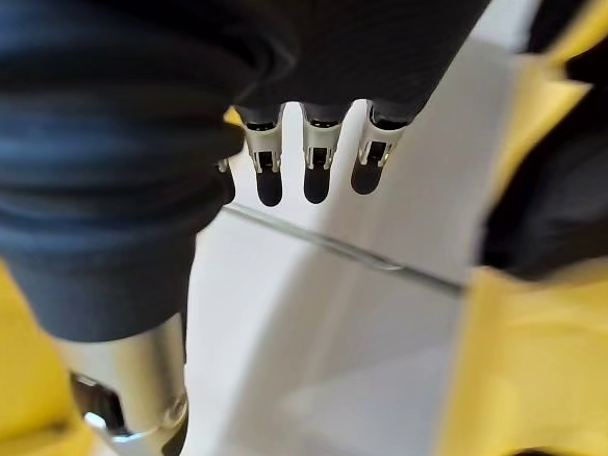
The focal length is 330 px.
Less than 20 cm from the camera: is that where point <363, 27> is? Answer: yes
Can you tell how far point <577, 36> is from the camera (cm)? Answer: about 20.6 cm
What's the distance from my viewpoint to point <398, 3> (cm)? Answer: about 6.7 cm
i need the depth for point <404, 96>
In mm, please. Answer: about 98 mm
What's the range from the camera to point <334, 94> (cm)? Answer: about 9.4 cm
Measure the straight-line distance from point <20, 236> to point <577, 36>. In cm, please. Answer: about 28.5 cm
